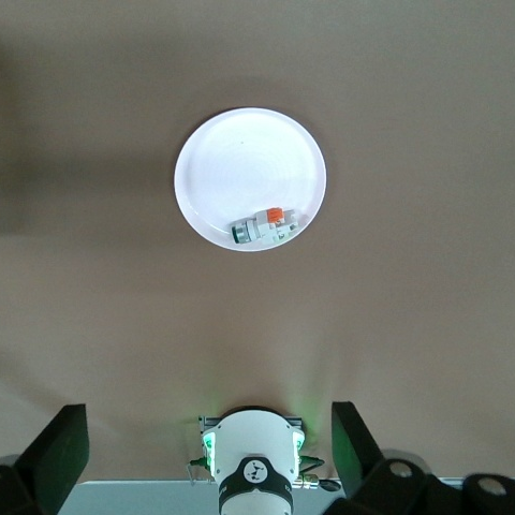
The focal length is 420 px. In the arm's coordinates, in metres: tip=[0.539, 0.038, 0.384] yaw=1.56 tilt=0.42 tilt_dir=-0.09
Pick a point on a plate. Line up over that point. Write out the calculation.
Plate: at (251, 160)
Where the gripper would land: (234, 143)
Offset right in the image ≈ 0.020 m
Offset up in the image ≈ -0.021 m
Image right, in the arm's axes = (cos(yaw), sin(yaw)) = (cos(1.56), sin(1.56)) = (0.011, 1.000)
Image up, in the arm's axes = (-sin(yaw), cos(yaw)) = (-1.000, 0.011)
Move = offset right * image right + offset up * image up = 0.020 * (0.011, 1.000) + (-0.021) * (-1.000, 0.011) = (0.021, 0.020) m
Goal = tip + move = (0.539, 0.038) + (0.021, 0.020) = (0.560, 0.058) m
Length of the move = sqrt(0.021^2 + 0.020^2) = 0.029 m
Lined up before the move (within 0.02 m)? 0.029 >= 0.02, so no
